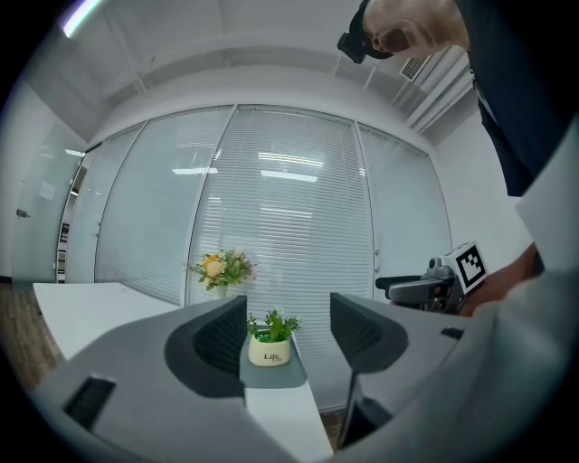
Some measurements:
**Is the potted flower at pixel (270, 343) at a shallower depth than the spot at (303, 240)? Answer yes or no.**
Yes.

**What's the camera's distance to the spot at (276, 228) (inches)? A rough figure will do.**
27 inches.

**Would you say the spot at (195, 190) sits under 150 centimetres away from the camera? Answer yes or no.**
Yes.

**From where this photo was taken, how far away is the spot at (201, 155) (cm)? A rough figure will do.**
70 centimetres.

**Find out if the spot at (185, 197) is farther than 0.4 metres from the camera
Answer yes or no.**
Yes.

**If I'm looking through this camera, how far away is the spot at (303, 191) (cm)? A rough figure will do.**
74 centimetres.

